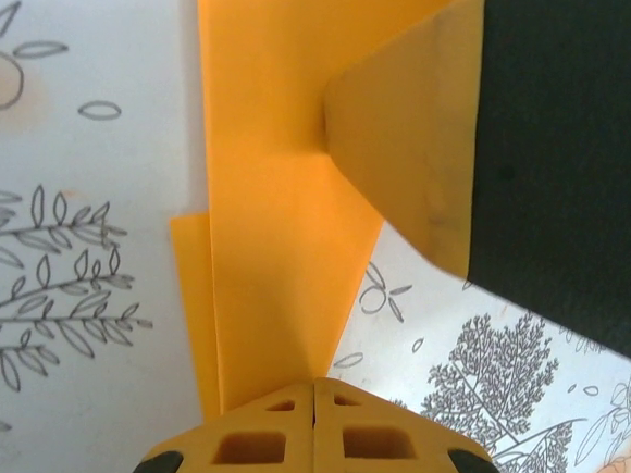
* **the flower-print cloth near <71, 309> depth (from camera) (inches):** 2.8
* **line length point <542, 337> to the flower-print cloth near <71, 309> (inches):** 4.9
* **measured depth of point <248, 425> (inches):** 2.8
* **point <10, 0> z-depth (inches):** 2.4
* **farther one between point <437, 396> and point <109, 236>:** point <437, 396>
